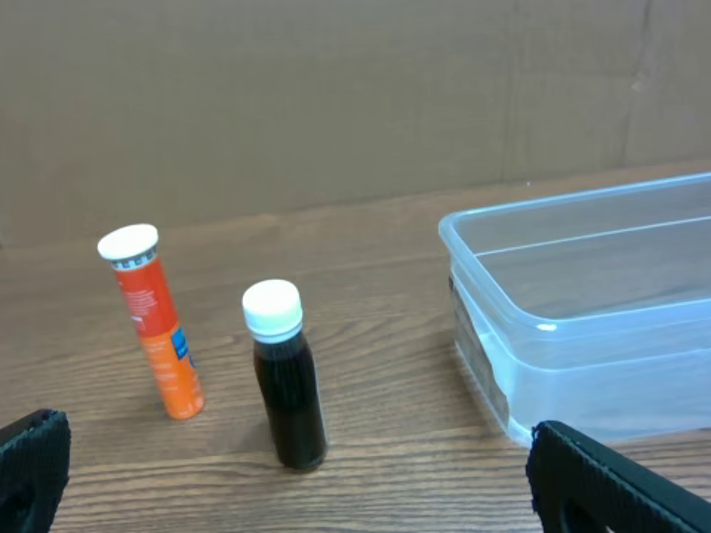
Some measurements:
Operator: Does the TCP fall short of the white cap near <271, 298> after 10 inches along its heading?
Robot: no
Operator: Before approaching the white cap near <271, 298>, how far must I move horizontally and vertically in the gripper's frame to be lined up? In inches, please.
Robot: left by 0.5 / down by 1.9
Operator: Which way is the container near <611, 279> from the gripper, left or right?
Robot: right
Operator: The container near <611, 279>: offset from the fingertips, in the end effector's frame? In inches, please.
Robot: right by 9.2 / down by 3.6 / forward by 9.7
